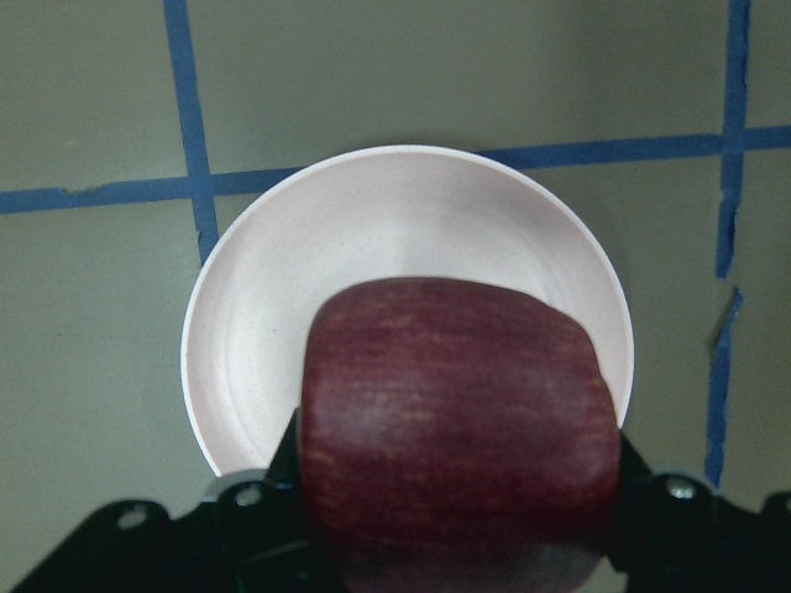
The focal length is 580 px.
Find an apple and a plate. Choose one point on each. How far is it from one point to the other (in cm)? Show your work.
Apple: pixel (460, 444), depth: about 11.1 cm
Plate: pixel (386, 210), depth: about 25.8 cm
Offset across the image: about 6.9 cm
Depth offset = 25.8 - 11.1 = 14.7 cm
Distance = sqrt(offset across the image^2 + depth offset^2) = sqrt(6.9^2 + 14.7^2) = 16.2 cm
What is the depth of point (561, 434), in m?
0.113
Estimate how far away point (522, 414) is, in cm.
11.4
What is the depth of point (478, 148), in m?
0.259
